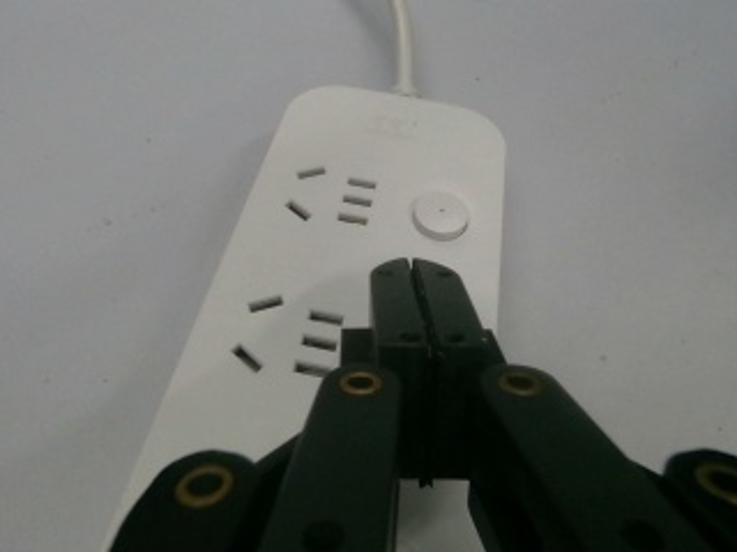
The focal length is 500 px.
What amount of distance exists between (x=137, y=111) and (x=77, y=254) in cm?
6.5

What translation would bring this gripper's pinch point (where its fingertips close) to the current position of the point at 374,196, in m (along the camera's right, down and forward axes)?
(-0.006, -0.028, 0.016)

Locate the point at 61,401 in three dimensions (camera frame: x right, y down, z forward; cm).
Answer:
(-8.0, 3.3, 12.8)

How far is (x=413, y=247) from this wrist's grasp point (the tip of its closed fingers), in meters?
0.018

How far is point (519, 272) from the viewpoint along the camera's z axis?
15.9 centimetres

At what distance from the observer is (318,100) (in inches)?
5.78

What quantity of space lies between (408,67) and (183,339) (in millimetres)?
119

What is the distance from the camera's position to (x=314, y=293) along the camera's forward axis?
11.3 centimetres

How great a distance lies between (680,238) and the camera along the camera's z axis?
0.172 metres

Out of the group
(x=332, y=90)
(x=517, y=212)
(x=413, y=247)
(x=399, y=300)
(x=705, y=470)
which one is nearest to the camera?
(x=705, y=470)

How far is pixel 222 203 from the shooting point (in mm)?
166

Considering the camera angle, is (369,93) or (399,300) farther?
(369,93)

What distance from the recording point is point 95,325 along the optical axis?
0.459 feet

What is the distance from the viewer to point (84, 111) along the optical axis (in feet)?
0.605

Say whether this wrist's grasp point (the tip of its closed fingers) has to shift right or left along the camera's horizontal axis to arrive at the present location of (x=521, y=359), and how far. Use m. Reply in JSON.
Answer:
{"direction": "right", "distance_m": 0.036}

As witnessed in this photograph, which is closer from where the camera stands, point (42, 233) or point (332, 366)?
point (332, 366)

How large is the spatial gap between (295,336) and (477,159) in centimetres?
7.3

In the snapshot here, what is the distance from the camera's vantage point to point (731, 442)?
0.445ft

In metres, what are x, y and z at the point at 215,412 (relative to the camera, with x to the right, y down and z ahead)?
(-0.030, 0.027, 0.097)

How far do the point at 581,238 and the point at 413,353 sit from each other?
0.378ft

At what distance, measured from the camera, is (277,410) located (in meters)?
0.099

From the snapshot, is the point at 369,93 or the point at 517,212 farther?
the point at 517,212

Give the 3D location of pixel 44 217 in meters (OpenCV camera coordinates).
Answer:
(-0.104, -0.019, 0.159)

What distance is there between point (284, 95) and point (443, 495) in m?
0.159

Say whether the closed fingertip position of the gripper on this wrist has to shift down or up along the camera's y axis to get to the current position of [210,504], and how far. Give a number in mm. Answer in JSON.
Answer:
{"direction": "down", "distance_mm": 18}

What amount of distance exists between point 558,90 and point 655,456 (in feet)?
0.484

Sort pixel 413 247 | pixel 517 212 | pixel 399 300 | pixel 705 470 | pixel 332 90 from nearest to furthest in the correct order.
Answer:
pixel 705 470, pixel 399 300, pixel 413 247, pixel 332 90, pixel 517 212
